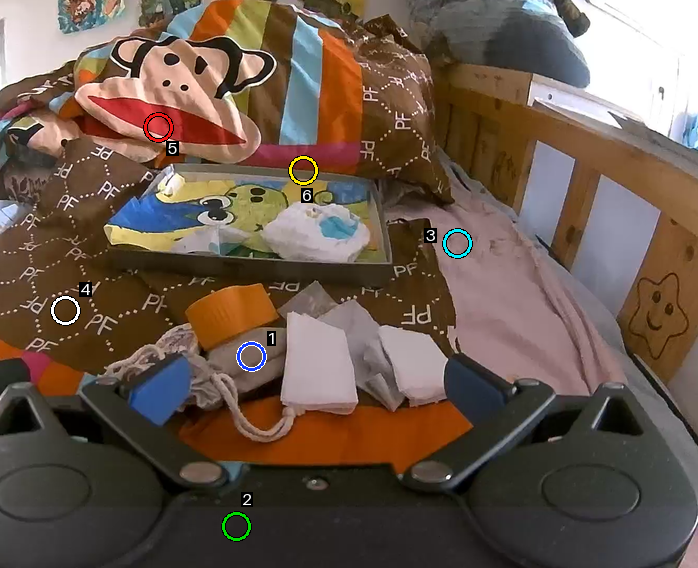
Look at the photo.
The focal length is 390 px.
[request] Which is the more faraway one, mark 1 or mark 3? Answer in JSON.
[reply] {"value": "mark 3"}
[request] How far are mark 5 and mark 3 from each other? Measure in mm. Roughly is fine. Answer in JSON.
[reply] {"value_mm": 532}
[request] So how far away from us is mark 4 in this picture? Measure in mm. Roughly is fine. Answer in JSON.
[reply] {"value_mm": 357}
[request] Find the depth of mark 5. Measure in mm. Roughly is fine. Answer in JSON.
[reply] {"value_mm": 580}
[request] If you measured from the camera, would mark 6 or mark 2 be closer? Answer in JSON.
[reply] {"value": "mark 2"}
